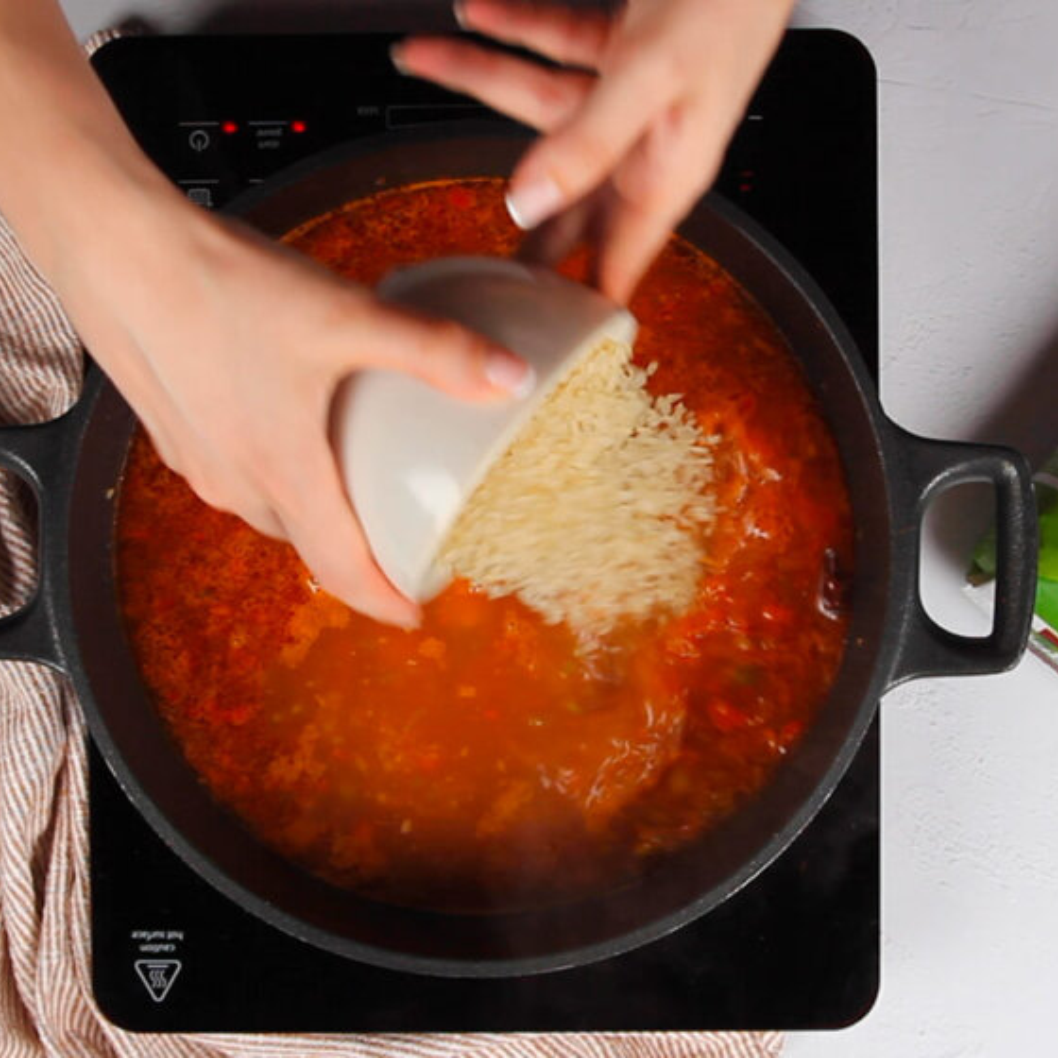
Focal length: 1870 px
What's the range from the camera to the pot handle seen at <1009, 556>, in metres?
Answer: 0.660 m
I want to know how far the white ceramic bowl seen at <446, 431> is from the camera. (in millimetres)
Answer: 546 mm
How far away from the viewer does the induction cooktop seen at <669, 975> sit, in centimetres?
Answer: 72.7 cm
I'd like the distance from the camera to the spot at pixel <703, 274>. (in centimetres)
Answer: 73.4 cm
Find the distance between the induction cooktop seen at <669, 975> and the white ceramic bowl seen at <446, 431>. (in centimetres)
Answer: 28.5 cm
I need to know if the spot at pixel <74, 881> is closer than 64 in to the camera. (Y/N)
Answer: Y
